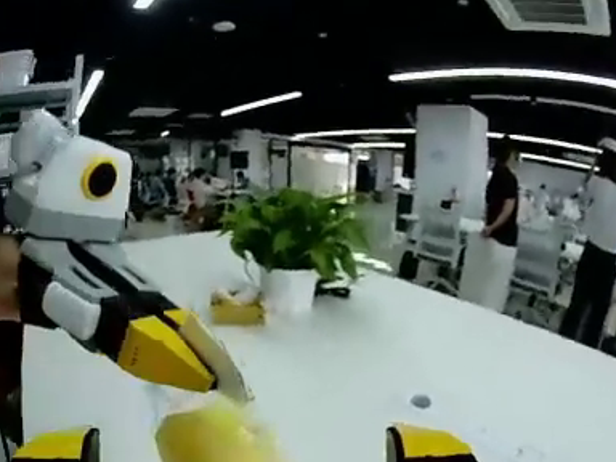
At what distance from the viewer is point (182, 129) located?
5.678 m

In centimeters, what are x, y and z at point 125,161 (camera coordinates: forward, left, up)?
(19.7, 11.7, 5.0)

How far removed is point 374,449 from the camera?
0.400 metres

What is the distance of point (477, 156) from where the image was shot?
5.016m

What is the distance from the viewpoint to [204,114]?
227.00 inches

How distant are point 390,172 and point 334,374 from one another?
17.958 ft

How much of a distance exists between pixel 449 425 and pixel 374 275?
83.0cm

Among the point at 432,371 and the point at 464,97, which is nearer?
the point at 432,371

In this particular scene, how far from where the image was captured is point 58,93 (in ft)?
5.762

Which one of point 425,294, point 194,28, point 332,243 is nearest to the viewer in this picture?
point 332,243

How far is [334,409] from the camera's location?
1.613 ft

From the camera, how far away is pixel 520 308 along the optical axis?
8.935 feet

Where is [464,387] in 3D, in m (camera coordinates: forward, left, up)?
(0.556, -0.317, -0.282)

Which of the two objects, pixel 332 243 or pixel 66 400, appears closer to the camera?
pixel 66 400

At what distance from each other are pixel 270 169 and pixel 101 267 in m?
6.259

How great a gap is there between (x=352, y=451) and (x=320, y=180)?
5799mm

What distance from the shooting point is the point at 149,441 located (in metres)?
0.366

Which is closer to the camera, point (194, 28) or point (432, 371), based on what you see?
point (432, 371)

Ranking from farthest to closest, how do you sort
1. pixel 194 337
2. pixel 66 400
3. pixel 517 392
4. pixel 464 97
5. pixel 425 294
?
pixel 464 97
pixel 425 294
pixel 517 392
pixel 66 400
pixel 194 337

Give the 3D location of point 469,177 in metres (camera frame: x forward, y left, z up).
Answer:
(4.945, -2.586, 0.918)

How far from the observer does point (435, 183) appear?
5.193m

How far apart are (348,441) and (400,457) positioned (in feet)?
1.353

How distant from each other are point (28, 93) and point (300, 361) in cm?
234.2
